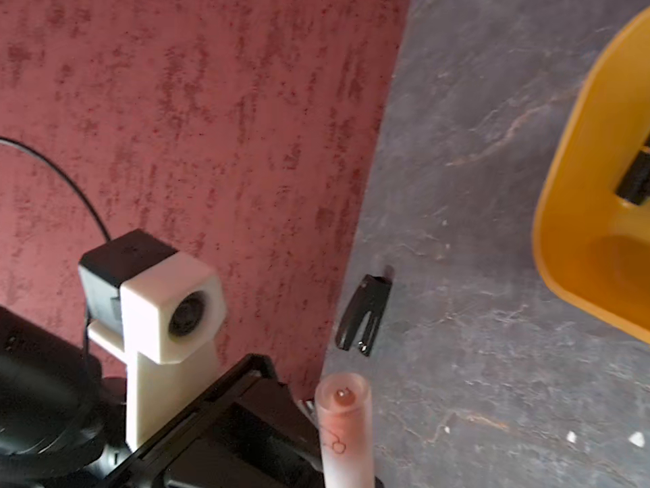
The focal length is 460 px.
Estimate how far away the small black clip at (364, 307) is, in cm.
63.7
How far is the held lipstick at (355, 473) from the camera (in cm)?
15.9
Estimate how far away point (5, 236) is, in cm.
60.4
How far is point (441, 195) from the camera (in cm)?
53.3
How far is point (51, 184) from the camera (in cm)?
61.1
